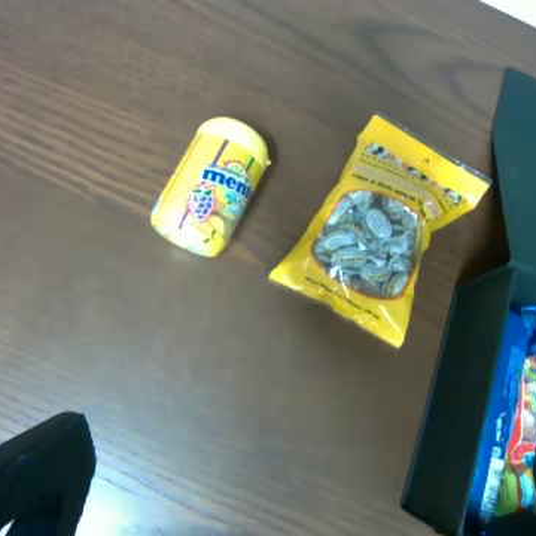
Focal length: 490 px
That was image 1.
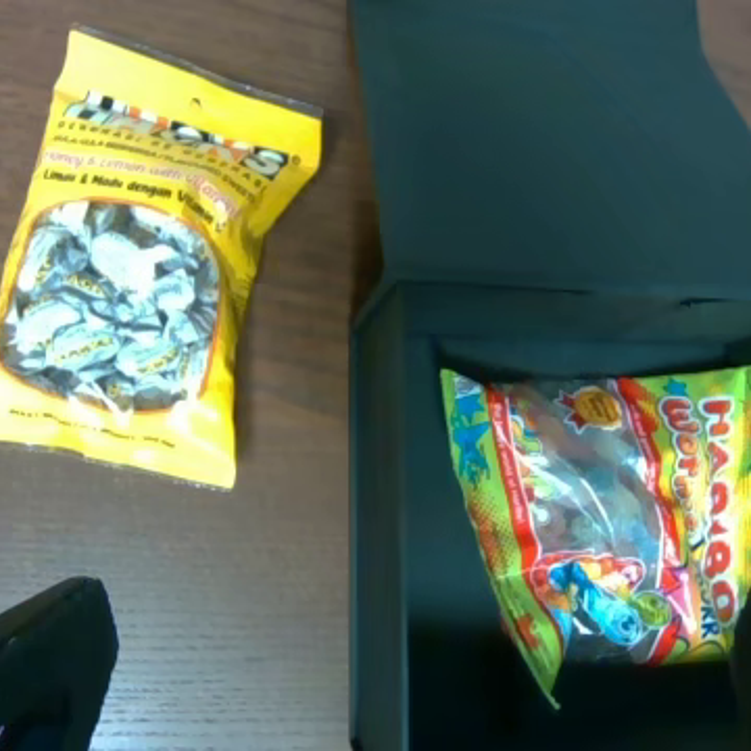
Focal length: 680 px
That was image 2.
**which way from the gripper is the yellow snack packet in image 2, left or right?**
Left.

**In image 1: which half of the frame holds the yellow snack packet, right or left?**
Right.

